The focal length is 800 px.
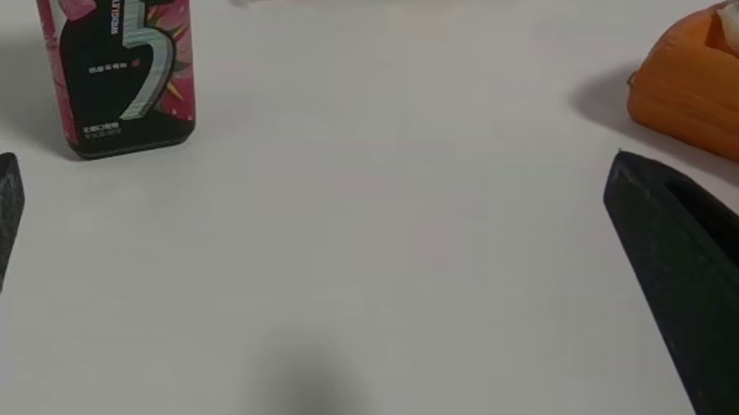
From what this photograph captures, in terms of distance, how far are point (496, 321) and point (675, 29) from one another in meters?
0.109

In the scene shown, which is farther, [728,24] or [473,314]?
[728,24]

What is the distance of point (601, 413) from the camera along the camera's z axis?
206 millimetres

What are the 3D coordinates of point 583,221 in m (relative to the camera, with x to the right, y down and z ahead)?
(0.062, 0.004, 0.250)

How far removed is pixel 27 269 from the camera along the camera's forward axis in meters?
0.213

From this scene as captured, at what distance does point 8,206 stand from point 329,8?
22.5cm

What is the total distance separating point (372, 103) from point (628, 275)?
98 mm

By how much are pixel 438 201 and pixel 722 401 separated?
0.501 ft

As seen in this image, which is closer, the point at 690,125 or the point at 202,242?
the point at 202,242

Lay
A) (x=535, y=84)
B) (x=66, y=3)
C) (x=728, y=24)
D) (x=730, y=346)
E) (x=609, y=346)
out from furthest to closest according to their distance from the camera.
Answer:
1. (x=535, y=84)
2. (x=728, y=24)
3. (x=609, y=346)
4. (x=66, y=3)
5. (x=730, y=346)

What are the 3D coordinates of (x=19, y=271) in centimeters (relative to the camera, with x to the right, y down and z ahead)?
(-9.8, 1.8, 21.2)

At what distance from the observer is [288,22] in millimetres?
306

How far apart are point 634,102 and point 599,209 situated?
4.3 centimetres

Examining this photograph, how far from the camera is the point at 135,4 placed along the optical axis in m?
0.207

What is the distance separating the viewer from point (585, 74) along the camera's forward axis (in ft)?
0.986

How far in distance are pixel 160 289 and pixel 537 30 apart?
0.183m

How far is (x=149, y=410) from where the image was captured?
0.190 meters

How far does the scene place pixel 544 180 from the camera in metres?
0.261

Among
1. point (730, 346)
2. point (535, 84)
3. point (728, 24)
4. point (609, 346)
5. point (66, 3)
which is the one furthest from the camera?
point (535, 84)

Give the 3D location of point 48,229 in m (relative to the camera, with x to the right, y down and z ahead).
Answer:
(-0.094, 0.007, 0.224)

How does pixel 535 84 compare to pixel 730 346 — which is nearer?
pixel 730 346

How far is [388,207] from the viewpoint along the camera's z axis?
0.245 meters

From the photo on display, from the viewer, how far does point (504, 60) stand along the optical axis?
0.302 m
